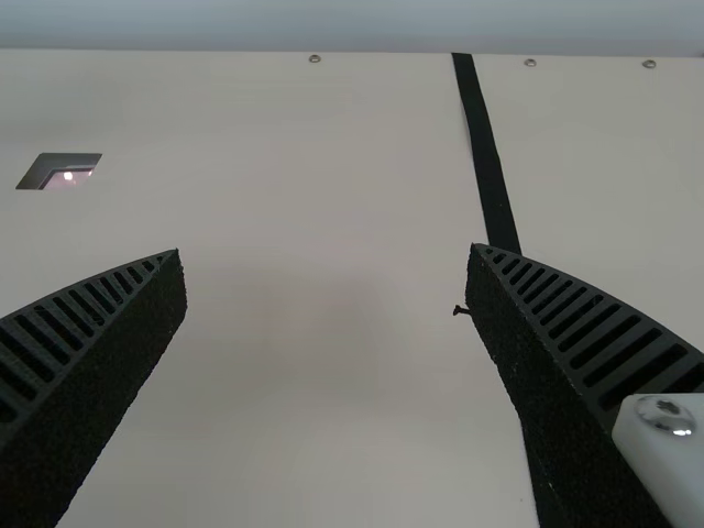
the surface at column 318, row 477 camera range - 0.24 metres.
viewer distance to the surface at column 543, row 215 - 0.36 metres.
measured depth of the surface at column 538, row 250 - 0.34 metres.
